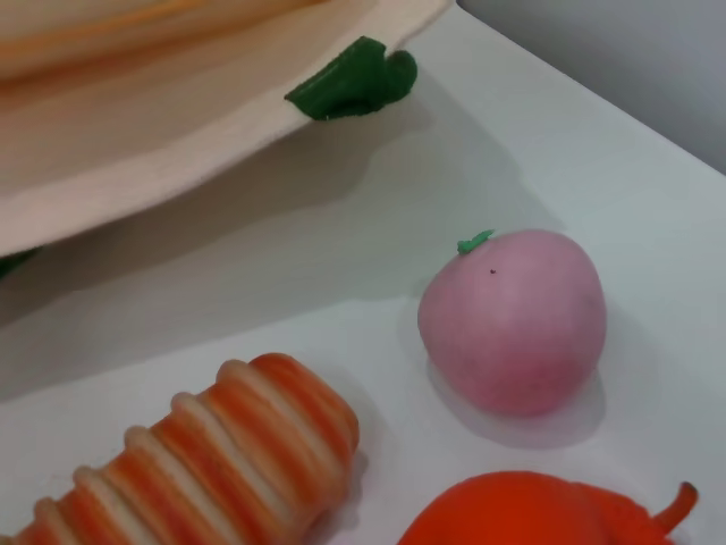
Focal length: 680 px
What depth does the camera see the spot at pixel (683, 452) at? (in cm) Estimated at 23.5 cm.
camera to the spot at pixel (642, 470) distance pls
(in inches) I'd say 9.1 in.
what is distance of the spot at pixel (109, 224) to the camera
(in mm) Estimated at 322 mm.
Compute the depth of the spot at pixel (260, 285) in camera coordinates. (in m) 0.294 m.
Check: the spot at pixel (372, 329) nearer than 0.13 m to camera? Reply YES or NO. NO.
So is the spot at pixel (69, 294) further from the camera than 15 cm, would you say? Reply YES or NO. YES.
